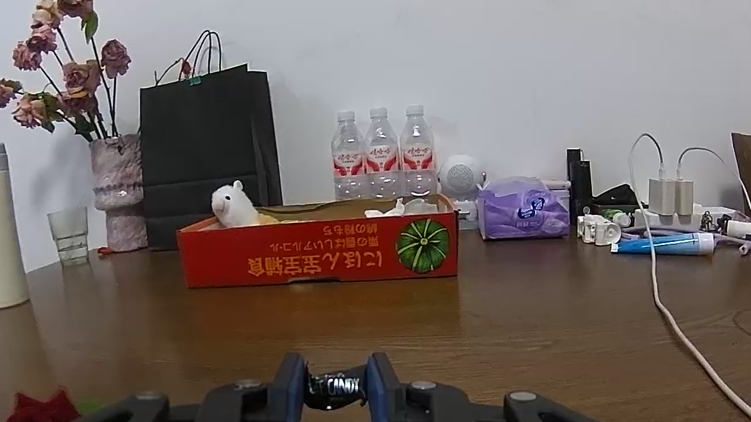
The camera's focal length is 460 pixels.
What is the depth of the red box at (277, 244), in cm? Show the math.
Real size ≈ 31.5 cm
Edges: (179, 249), (457, 235)
Size in pixels = √((457 − 179)² + (249 − 235)²) = 278 px
Distance from the camera = focal length × real size / size in pixels = 460 × 31.5 / 278 = 52.1 cm
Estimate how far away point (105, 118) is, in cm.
84.0
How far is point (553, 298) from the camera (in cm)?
38.5
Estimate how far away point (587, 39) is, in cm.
71.3
